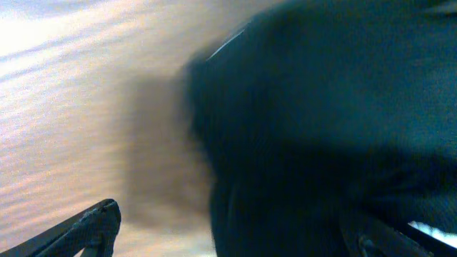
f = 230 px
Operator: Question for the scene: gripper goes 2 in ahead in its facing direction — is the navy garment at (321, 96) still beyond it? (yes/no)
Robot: no
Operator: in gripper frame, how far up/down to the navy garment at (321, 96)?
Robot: The gripper should go 1.4 in up.
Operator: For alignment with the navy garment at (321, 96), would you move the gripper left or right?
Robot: For the navy garment at (321, 96), it's right.
